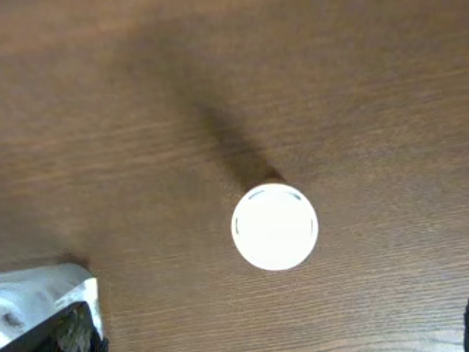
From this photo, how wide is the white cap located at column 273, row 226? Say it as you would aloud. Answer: Three centimetres.
